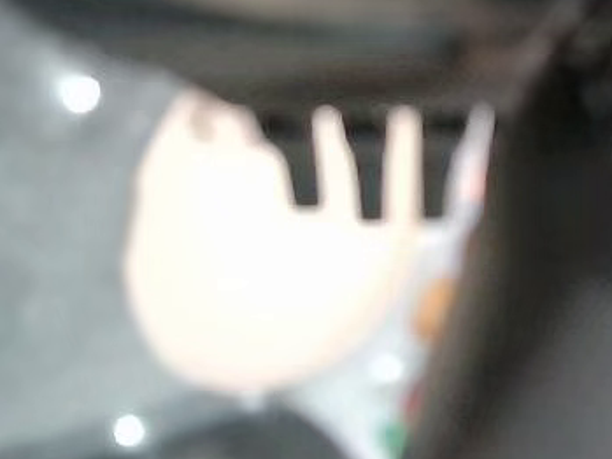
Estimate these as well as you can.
Q: Quick one: depth of point [55, 225]? Report lengths in cm.
A: Approximately 50.7cm
Q: depth from camera for point [470, 128]
Report lengths in cm.
A: Approximately 12.8cm
Q: Is it point [185, 130] or point [479, 107] that's closer to the camera?
A: Point [479, 107]
